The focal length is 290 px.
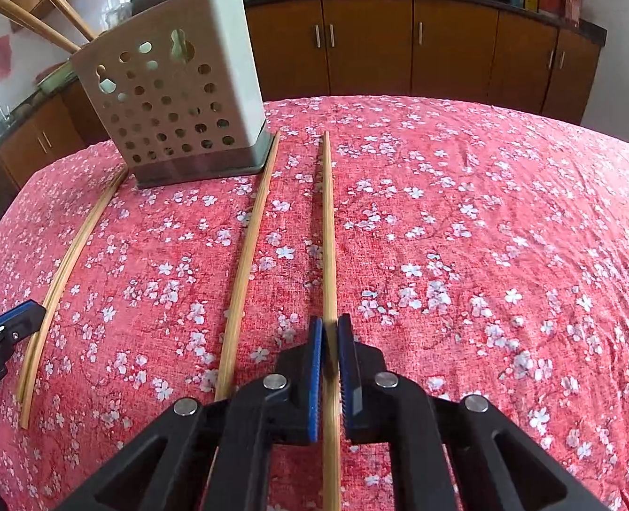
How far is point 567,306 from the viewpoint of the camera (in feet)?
0.374

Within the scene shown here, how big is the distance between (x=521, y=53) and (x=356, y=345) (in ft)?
5.159

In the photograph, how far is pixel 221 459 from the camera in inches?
1.82

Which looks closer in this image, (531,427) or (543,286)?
(531,427)

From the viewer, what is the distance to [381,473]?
88 mm

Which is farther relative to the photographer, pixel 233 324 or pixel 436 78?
pixel 436 78

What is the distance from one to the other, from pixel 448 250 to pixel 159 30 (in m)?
0.216

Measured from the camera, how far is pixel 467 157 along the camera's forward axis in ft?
0.659

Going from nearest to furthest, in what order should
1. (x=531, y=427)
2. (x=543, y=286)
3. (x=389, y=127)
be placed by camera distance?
(x=531, y=427) < (x=543, y=286) < (x=389, y=127)

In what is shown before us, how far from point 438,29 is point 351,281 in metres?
1.318

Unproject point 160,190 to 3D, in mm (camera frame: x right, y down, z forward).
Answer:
(-132, -54, 219)

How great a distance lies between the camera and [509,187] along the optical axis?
6.91 inches

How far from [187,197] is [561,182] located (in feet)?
1.022

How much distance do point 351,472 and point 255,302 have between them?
0.306ft

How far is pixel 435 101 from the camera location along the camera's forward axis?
0.267 m

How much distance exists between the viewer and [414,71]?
3.470 ft

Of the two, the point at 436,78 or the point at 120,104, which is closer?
the point at 120,104

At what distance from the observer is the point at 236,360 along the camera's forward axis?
0.125 m

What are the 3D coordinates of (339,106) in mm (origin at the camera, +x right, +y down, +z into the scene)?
(24, -151, 267)

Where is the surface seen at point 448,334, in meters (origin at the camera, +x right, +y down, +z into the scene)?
(0.062, 0.037, 0.121)

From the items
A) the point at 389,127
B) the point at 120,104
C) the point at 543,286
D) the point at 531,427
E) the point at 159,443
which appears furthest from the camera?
the point at 389,127

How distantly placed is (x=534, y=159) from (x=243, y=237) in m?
0.254

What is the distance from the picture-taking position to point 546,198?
0.166 meters
